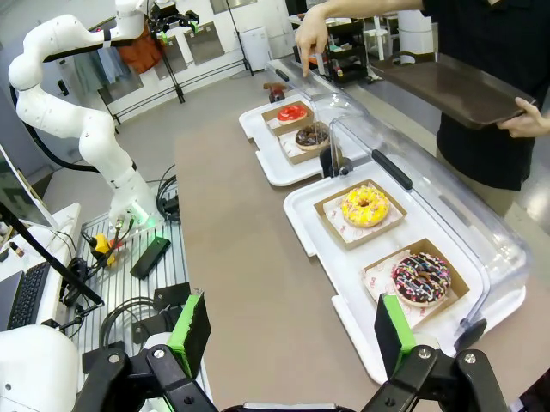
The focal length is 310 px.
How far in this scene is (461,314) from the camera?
1.299ft

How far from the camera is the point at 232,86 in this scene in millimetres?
3578

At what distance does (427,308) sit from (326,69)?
10.234 ft

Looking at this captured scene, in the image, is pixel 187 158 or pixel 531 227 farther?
pixel 531 227

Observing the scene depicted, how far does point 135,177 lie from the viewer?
94.5 centimetres

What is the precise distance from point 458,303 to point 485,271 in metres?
0.15

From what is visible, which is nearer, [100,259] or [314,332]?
[314,332]

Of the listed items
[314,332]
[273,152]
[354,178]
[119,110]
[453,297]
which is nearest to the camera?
[453,297]

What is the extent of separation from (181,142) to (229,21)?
3237mm

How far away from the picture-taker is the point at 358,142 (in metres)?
0.49

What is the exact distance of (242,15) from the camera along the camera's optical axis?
11.229 ft

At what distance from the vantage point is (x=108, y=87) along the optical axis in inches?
135.25

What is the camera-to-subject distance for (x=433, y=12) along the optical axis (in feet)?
1.81

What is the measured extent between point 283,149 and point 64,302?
854mm

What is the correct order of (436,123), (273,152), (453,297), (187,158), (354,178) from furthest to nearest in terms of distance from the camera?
(436,123), (187,158), (273,152), (354,178), (453,297)

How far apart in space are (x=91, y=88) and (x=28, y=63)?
322.9 cm

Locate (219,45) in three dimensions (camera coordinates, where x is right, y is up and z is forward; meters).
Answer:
(-0.727, 2.179, 3.605)

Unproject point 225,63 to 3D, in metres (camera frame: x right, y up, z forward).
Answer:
(-0.664, 1.991, 3.787)

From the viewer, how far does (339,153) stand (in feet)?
2.12

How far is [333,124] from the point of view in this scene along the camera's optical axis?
563 millimetres

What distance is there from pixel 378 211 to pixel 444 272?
18.3cm

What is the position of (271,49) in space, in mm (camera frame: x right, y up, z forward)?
(-46, 2228, 3828)

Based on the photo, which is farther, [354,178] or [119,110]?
[119,110]
